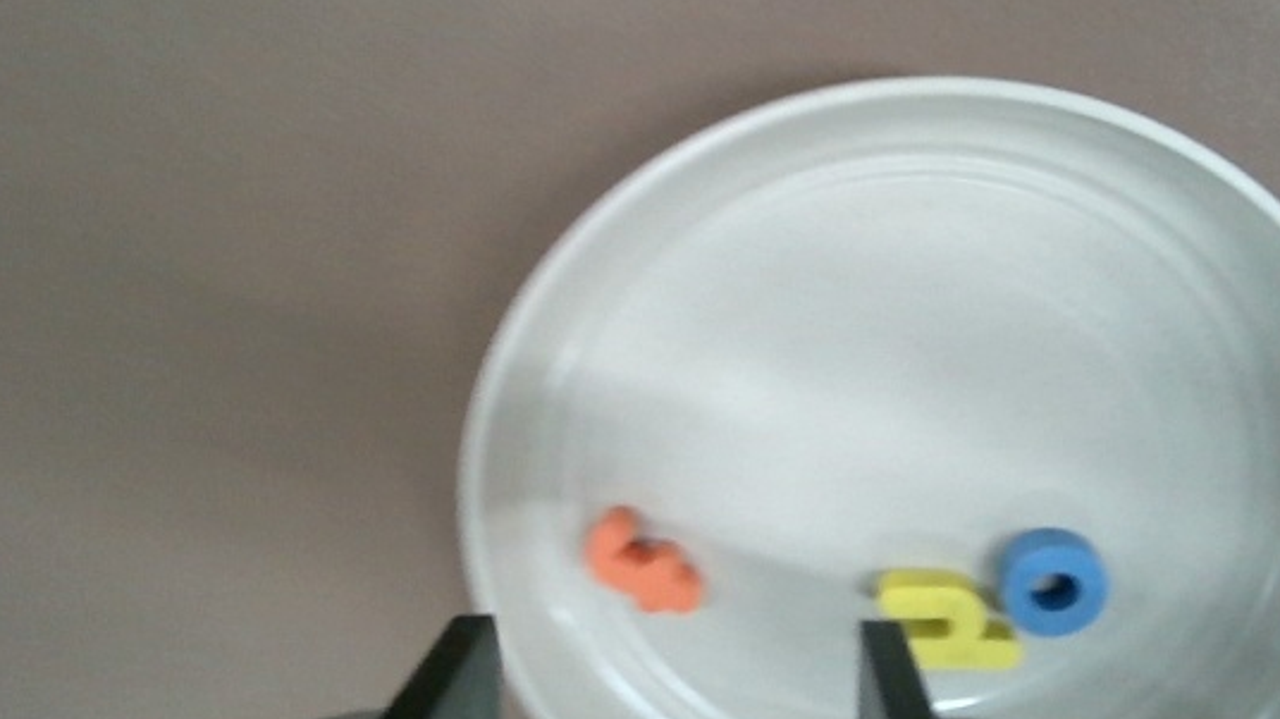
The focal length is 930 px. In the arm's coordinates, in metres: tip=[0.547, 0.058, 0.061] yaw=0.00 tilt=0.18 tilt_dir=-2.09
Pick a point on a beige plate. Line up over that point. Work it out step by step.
Beige plate: pixel (977, 254)
Where the gripper would land: (719, 509)
Error right in the image ≈ 0.057 m
Error up in the image ≈ 0.063 m
Image right, in the arm's axes = (cos(yaw), sin(yaw)) = (cos(0.00), sin(0.00)) = (1.000, 0.000)
Image up, in the arm's axes = (-sin(yaw), cos(yaw)) = (0.000, 1.000)
Move = error right × image right + error up × image up = 0.057 × (1.000, 0.000) + 0.063 × (0.000, 1.000) = (0.057, 0.063) m
Target = tip + move = (0.547, 0.058) + (0.057, 0.063) = (0.604, 0.121) m
Distance to move = √(0.057² + 0.063²) = 0.085 m
Lined up before the move (within 0.02 m)? 0.085 ≥ 0.02, so no
